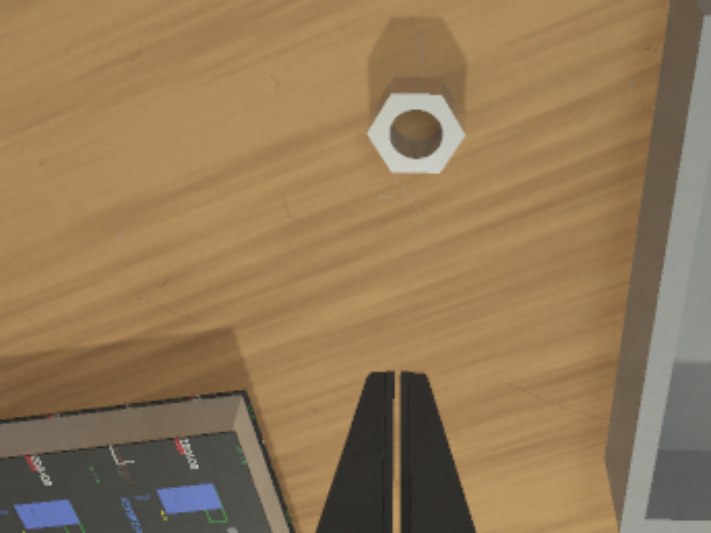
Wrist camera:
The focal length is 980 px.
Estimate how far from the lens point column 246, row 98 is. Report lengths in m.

0.305 metres.

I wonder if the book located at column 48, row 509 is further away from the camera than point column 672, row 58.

Yep.

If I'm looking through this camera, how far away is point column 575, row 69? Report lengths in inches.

11.4 inches.

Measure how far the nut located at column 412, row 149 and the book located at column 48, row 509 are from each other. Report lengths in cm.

19.9 centimetres.

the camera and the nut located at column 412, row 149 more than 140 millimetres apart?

Yep.

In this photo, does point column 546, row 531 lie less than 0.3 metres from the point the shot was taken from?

Nope.

